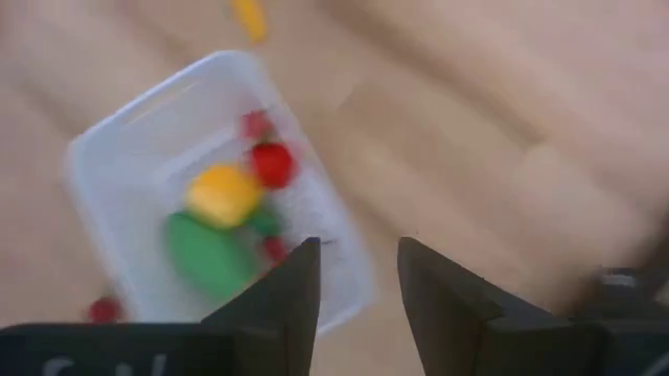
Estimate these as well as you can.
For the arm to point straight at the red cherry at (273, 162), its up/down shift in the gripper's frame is 25 mm down.
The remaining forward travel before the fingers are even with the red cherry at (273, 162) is 189 mm.
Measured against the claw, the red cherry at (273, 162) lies left.
